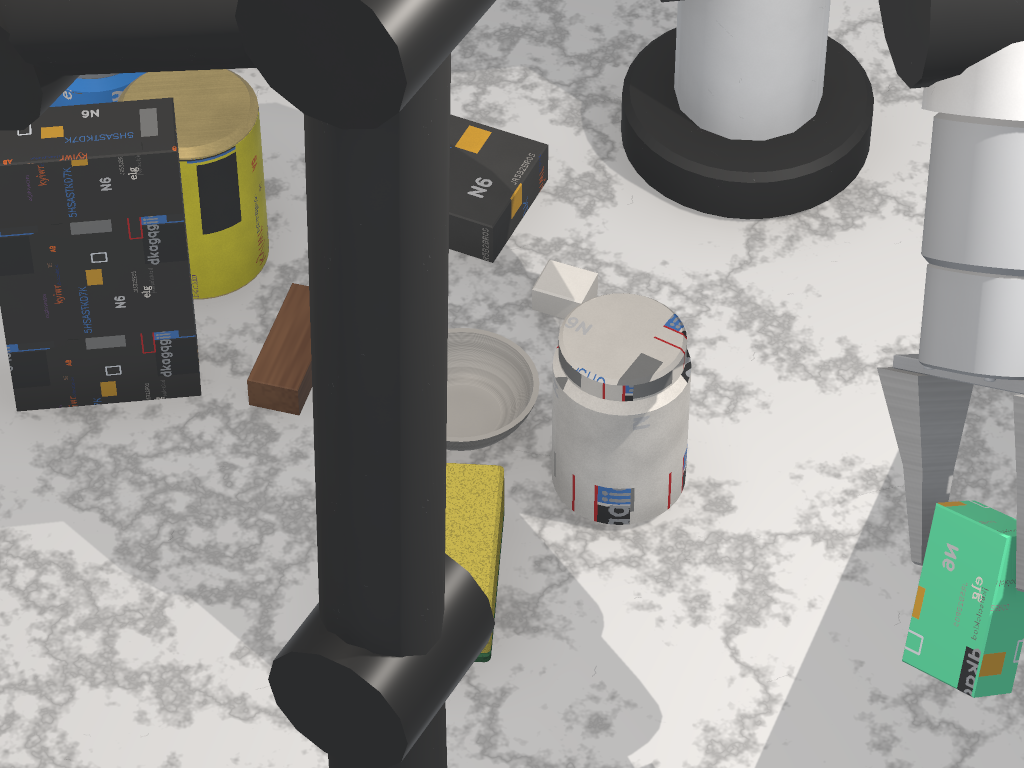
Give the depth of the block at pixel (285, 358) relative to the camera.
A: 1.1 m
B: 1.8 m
B: 1.8 m

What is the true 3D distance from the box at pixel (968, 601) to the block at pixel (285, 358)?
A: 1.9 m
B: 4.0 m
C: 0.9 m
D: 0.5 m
D: 0.5 m

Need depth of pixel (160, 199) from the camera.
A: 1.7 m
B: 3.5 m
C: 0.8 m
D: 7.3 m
A: 1.7 m

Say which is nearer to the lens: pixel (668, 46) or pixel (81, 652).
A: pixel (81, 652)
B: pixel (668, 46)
A: pixel (81, 652)

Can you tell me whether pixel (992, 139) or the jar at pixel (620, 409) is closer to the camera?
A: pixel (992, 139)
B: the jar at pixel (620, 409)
A: pixel (992, 139)

